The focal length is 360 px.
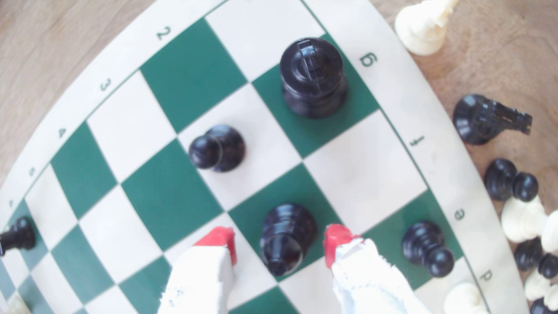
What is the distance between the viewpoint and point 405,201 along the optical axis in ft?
0.45

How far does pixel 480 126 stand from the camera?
11.6cm

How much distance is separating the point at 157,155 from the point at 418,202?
4.35 inches

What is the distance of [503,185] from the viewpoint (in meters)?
0.12

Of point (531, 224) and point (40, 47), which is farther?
point (40, 47)

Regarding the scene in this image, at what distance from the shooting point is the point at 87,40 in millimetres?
143

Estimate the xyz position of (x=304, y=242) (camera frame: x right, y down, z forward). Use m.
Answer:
(0.004, 0.027, 0.122)

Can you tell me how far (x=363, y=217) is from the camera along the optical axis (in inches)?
5.50

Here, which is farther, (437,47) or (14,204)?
(14,204)

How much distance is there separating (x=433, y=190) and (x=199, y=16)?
0.12 m

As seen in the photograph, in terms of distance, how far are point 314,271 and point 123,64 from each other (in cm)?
12.5

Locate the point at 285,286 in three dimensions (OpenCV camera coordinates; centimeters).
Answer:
(-0.3, 5.2, 14.4)

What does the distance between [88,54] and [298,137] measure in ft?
0.37

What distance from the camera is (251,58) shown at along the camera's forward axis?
137mm

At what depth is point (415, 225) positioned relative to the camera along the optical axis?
13.6 centimetres

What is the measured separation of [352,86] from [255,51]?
0.04 meters

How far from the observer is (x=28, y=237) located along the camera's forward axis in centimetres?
14.8

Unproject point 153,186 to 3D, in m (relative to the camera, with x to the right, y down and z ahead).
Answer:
(-0.060, 0.010, 0.144)

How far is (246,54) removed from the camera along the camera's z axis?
13.7 centimetres

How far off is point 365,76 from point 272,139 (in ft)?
0.14
